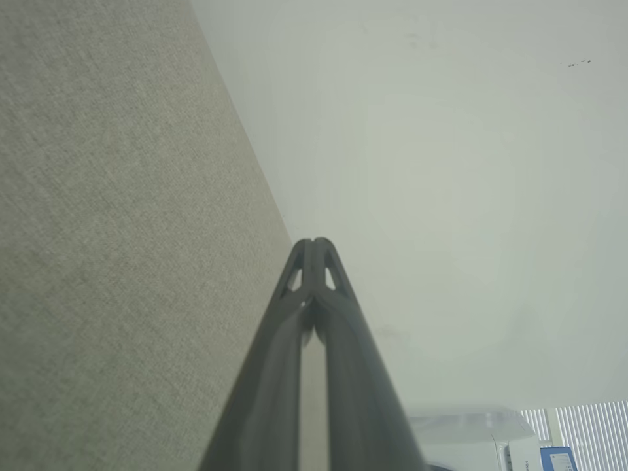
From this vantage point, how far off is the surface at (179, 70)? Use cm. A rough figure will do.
27 cm.
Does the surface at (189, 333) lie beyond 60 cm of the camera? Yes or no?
No.
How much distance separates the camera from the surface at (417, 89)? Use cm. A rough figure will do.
54 cm.
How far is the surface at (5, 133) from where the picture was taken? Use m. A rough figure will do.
0.14 m.
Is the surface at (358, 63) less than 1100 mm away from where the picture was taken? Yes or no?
Yes.
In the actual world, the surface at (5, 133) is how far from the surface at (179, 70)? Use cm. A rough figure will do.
17 cm.
